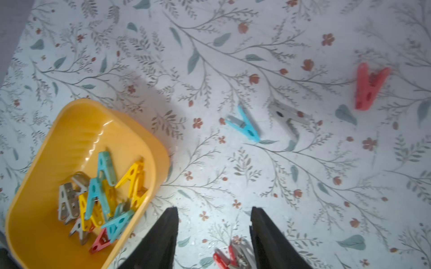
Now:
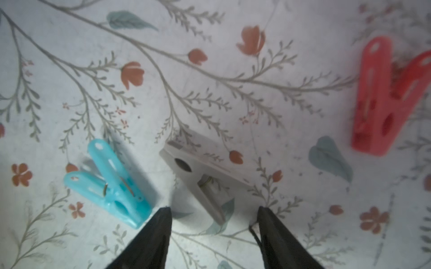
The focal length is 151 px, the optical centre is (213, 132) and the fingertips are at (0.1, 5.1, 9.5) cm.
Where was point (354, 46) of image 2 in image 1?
[353, 66]
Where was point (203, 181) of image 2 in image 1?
[289, 121]
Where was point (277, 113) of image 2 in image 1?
[319, 94]
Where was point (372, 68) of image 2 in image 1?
[361, 74]
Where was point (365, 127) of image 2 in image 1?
[360, 98]
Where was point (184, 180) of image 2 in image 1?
[279, 121]
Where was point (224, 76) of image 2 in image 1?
[295, 79]
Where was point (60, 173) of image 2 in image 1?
[215, 122]
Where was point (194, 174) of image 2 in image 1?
[284, 118]
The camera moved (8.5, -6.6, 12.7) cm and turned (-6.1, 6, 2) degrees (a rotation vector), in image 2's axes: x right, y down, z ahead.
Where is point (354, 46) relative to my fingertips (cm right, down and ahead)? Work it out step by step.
Match in image 1: (353, 66)
Lens distortion: small
Corrected for the turn = (353, 66) rotated by (6.1, -6, -2) degrees = (330, 48)
Shift in x = 330 - 354 = -24 px
Pixels from centre = 330 - 213 = 117 px
Depth = (focal length * move right - pixels from centre * move ahead) / shift = (151 * 8.5 - 117 * 12.7) / (-24) = (1283.5 - 1485.9) / (-24) = -202.4 / (-24) = 8.4 cm
Right of the camera: about 7.9 cm
Down from the camera: about -4.5 cm
Offset = (right, down, depth) - fingertips = (7.9, -4.5, 8.4) - (0.1, 5.1, 9.5) = (7.8, -9.6, -1.1) cm
Between the fingers? no
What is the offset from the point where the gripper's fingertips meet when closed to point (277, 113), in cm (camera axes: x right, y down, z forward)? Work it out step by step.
Match in image 1: (319, 94)
Lens distortion: small, but non-square pixels can throw off triangulation
Depth: about 9.1 cm
Right of the camera: about 3.9 cm
Down from the camera: about -1.0 cm
Offset = (right, down, depth) - fingertips = (3.9, -1.0, 9.1) - (0.1, 5.1, 9.5) = (3.8, -6.1, -0.4) cm
Between the fingers? no
